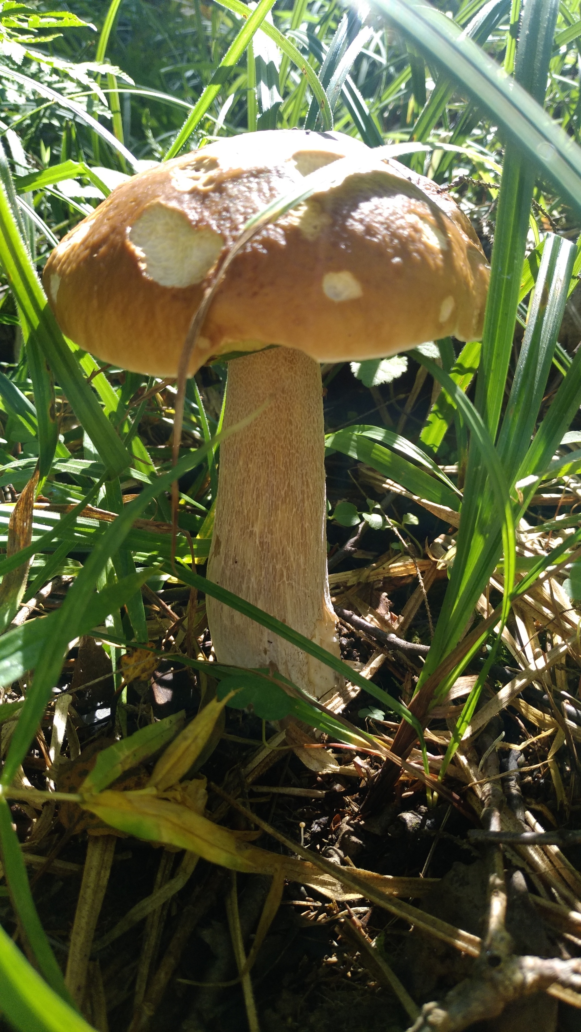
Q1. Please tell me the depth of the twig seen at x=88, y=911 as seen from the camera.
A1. Maybe 7.5 in.

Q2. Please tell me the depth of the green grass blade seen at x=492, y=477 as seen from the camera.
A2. Maybe 6.7 in.

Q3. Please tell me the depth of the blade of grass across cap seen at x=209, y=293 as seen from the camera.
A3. Maybe 6.5 in.

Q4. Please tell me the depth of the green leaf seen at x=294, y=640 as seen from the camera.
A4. Maybe 7.9 in.

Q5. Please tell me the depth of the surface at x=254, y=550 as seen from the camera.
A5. Maybe 9.5 in.

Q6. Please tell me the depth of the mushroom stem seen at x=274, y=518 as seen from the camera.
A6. Maybe 9.5 in.

